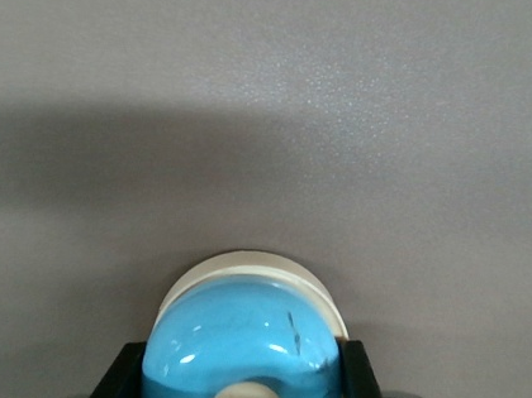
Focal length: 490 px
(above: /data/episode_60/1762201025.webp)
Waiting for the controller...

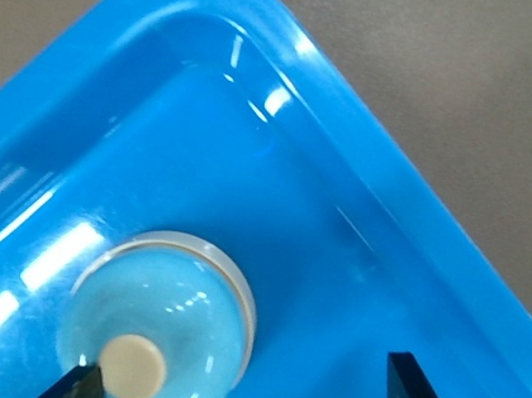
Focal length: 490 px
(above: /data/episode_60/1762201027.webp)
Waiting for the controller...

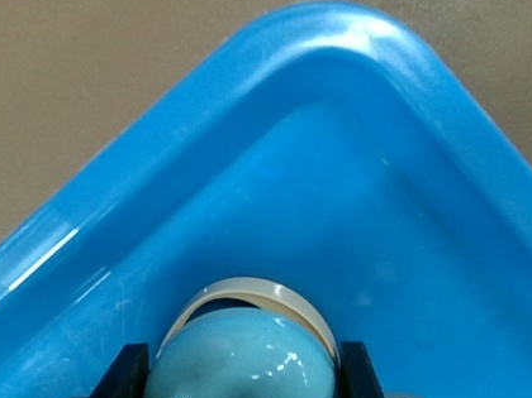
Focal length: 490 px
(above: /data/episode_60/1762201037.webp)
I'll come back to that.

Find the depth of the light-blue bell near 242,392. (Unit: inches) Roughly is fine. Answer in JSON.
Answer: {"answer_in": 5}
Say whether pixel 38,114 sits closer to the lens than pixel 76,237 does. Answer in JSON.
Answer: {"answer": false}
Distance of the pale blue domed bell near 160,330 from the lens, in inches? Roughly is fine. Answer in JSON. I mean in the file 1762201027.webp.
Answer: {"answer_in": 6}
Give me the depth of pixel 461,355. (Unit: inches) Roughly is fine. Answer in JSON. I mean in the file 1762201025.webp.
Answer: {"answer_in": 7}
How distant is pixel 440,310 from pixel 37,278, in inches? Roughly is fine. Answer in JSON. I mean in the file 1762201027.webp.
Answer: {"answer_in": 6}
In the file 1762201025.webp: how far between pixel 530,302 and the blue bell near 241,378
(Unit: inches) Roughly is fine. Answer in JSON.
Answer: {"answer_in": 4}
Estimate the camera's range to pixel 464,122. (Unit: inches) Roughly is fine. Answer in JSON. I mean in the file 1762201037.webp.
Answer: {"answer_in": 5}
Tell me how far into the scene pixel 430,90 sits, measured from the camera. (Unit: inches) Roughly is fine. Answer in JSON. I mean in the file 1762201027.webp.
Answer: {"answer_in": 7}
